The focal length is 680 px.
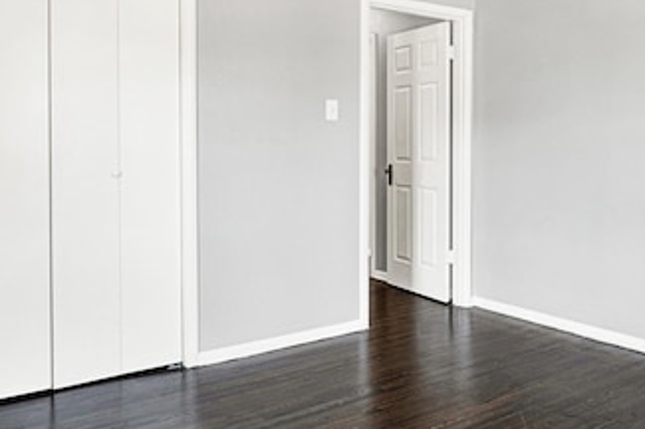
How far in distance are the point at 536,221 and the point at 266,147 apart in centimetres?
181

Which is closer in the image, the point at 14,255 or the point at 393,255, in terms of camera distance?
the point at 14,255

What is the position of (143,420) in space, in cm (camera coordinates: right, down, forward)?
(-76, 89, 325)

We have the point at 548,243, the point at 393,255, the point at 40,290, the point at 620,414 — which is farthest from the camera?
the point at 393,255

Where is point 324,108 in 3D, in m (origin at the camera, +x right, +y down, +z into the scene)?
(0.02, -0.65, 4.17)

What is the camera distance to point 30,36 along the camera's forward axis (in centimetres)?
338

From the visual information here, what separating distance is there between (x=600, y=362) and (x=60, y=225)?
9.38 feet

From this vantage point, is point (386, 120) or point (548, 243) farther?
point (386, 120)

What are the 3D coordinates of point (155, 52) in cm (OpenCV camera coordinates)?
(-85, -85, 366)

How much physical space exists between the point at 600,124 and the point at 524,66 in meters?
0.73

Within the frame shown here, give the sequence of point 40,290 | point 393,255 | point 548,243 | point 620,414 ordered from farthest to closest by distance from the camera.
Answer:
point 393,255, point 548,243, point 40,290, point 620,414

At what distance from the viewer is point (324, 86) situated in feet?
13.6

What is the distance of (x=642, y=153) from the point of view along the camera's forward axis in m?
3.64

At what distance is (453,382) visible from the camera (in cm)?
347

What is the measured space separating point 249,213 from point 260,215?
75mm

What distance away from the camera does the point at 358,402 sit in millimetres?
3298

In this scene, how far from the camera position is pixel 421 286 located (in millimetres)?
5290

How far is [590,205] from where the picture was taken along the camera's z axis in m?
3.98

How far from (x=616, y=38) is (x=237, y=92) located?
2.20 m

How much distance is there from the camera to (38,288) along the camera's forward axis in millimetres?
3533

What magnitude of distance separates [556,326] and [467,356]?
0.80 m

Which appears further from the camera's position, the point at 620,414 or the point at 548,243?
the point at 548,243

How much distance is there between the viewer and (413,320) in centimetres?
463
